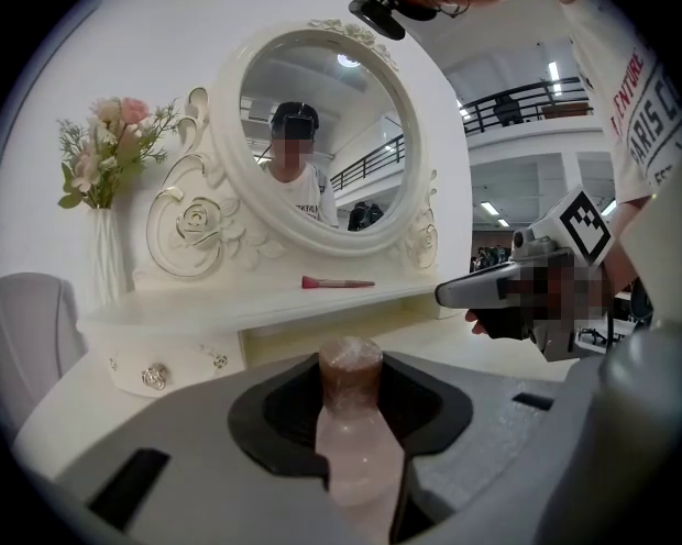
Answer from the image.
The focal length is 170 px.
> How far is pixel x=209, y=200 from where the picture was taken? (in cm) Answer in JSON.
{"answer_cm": 19.4}
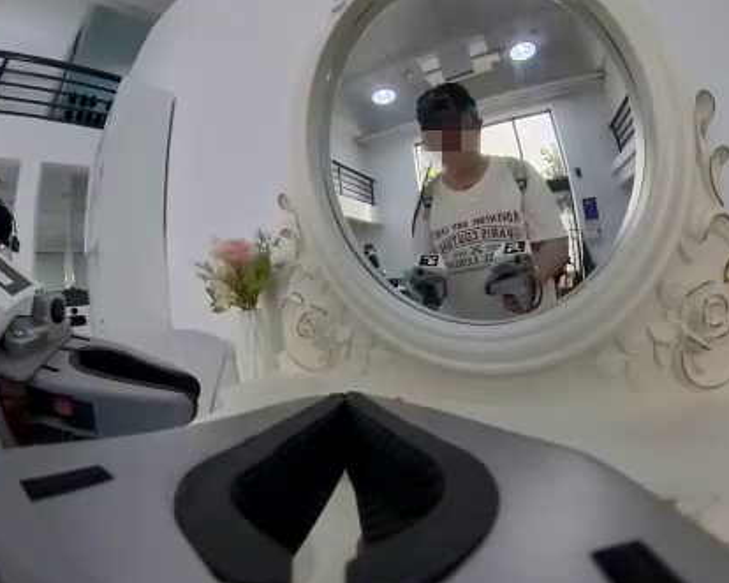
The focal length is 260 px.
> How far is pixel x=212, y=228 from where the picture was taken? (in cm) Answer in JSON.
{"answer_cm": 63.6}
